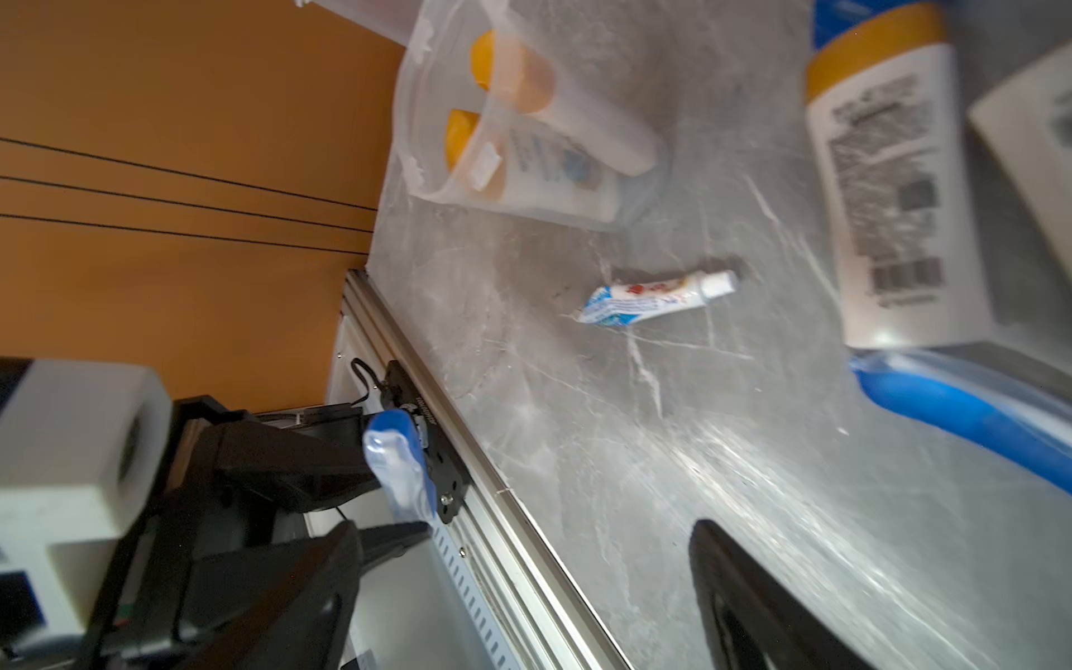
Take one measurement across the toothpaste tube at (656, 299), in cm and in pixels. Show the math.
Physical size ≈ 9.1 cm
Endpoints: (580, 311), (736, 287)
Apparent size = √((736 − 580)² + (311 − 287)²) = 158 px
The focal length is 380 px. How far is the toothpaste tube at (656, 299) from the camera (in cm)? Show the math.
Depth = focal length × physical size ÷ apparent size = 380 × 9.1 ÷ 158 = 21.9 cm
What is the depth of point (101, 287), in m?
0.450
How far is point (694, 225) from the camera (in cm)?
21.6
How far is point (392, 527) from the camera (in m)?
0.153
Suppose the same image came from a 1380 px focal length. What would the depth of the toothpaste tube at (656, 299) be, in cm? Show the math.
Depth = focal length × physical size ÷ apparent size = 1380 × 9.1 ÷ 158 = 79.5 cm
